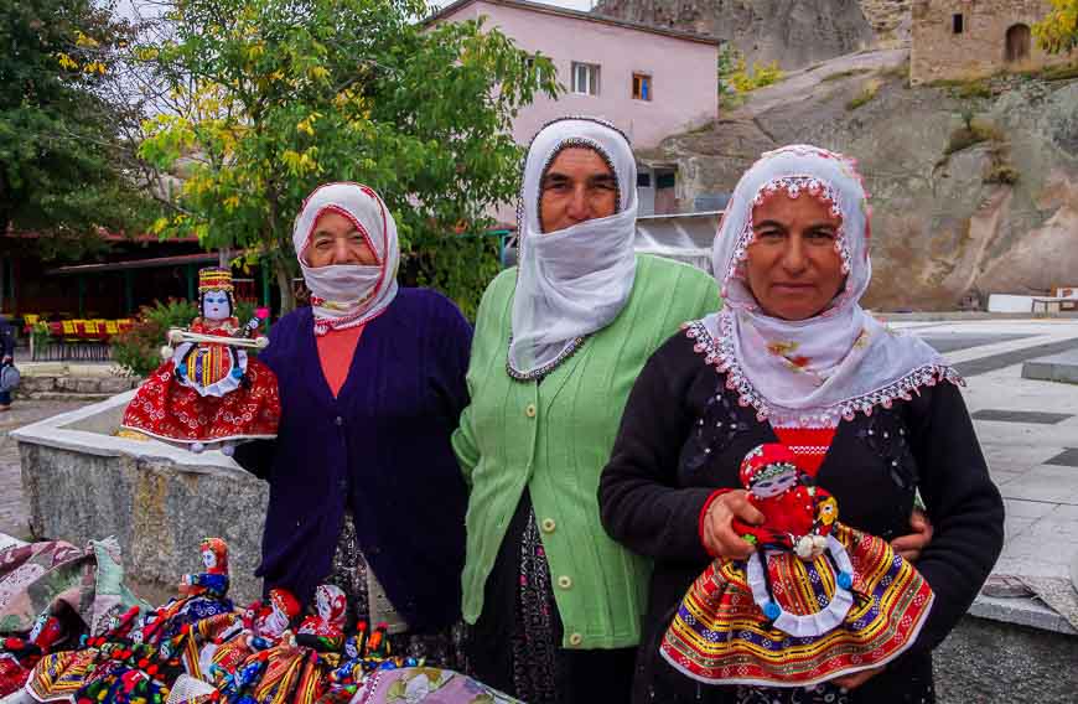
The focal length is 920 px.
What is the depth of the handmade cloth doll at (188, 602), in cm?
275.8
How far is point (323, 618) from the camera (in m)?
2.381
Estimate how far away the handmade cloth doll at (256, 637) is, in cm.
248.8
